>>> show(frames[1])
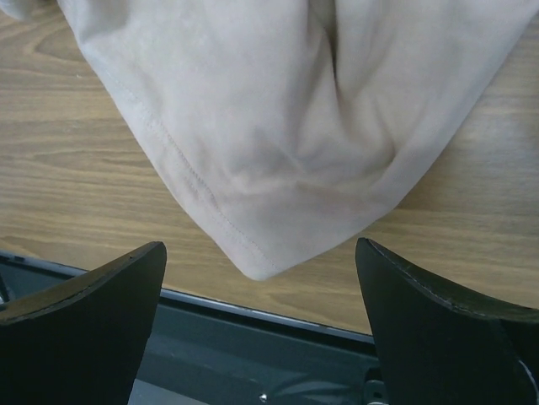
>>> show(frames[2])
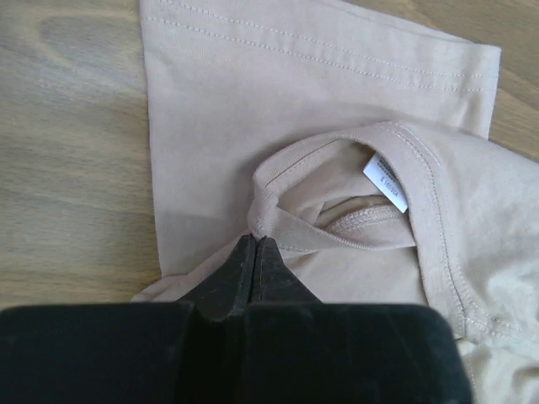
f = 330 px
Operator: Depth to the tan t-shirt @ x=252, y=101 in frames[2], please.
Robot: 5.9 inches
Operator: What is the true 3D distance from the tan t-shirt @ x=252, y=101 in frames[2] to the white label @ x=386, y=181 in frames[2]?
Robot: 2.8 inches
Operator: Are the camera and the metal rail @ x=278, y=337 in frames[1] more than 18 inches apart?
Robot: nope
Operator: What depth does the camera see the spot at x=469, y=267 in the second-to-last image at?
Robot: 6.7 inches
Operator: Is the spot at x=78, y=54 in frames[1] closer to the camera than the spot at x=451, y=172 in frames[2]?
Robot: nope
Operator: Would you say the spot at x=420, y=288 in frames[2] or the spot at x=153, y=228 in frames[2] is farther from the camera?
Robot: the spot at x=420, y=288 in frames[2]
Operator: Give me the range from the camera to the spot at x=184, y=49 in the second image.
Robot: 5.4 inches
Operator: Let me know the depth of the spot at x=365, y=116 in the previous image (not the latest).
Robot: 6.1 inches
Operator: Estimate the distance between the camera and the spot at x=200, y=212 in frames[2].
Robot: 6.0 inches
